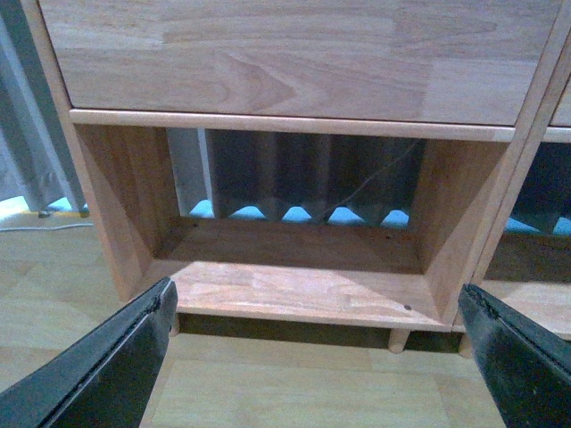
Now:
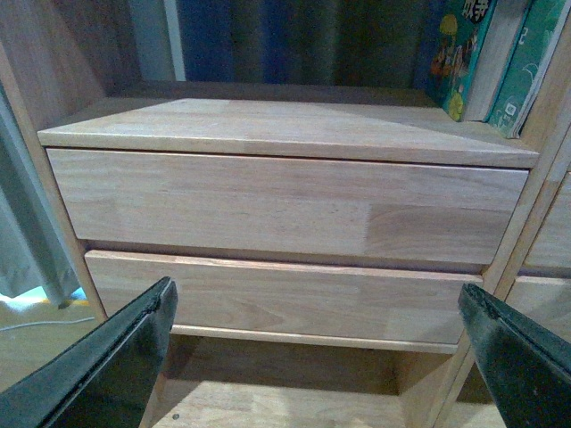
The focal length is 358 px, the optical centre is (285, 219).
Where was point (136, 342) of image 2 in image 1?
on the gripper
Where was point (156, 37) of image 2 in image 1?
hidden
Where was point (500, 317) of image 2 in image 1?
on the gripper
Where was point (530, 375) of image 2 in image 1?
on the gripper
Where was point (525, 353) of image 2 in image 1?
on the gripper
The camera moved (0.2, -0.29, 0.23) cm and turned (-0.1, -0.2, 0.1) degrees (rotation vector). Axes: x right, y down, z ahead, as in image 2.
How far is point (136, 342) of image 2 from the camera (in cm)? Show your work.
Same point in image 1: it moves with the camera, so can't triangulate
Estimated depth ≈ 7.9 cm
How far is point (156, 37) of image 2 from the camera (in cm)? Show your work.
Same point in image 1: hidden, so can't triangulate
Estimated depth ≈ 69.7 cm
